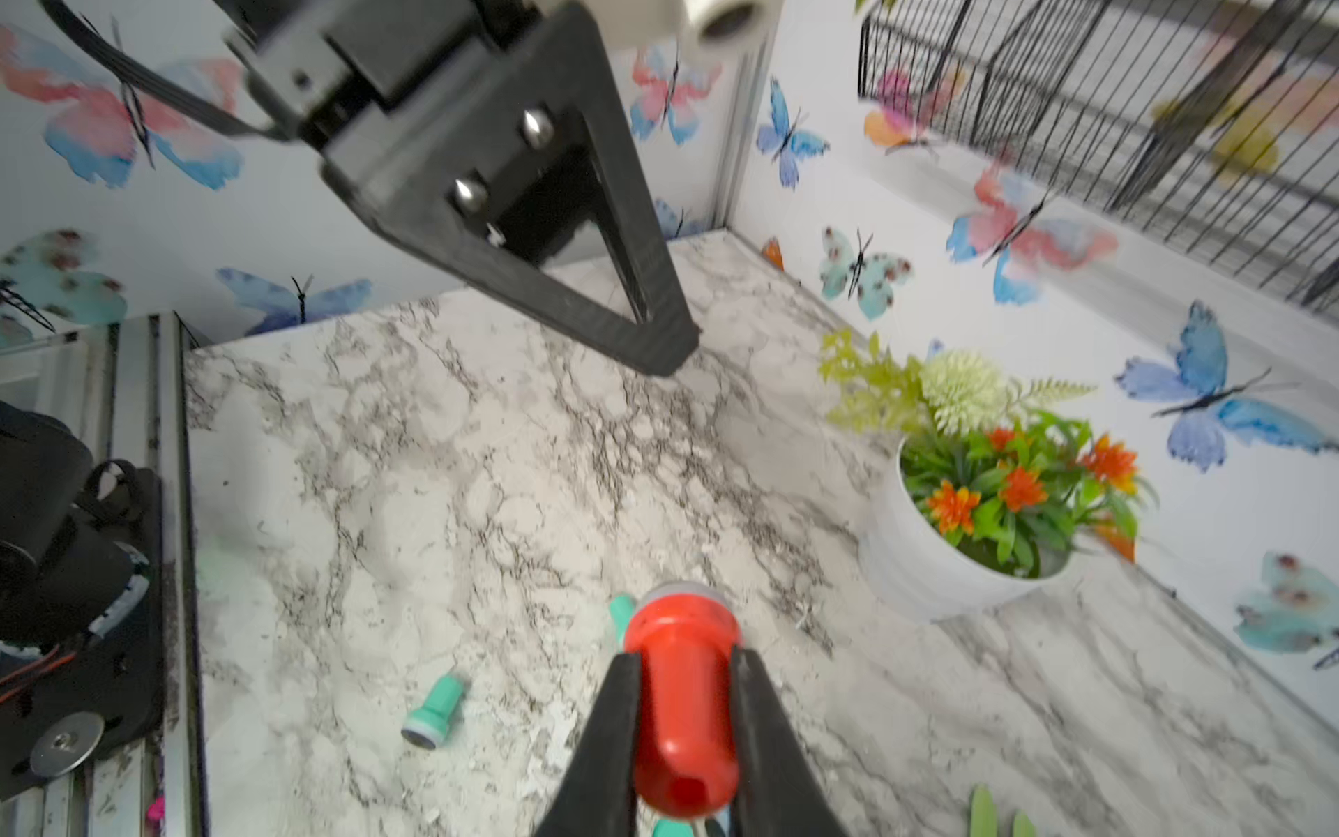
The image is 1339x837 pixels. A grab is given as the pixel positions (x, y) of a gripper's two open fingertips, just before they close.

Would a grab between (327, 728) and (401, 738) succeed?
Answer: No

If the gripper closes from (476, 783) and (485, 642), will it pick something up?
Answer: No

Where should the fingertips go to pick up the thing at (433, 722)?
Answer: [[402, 710], [472, 716]]

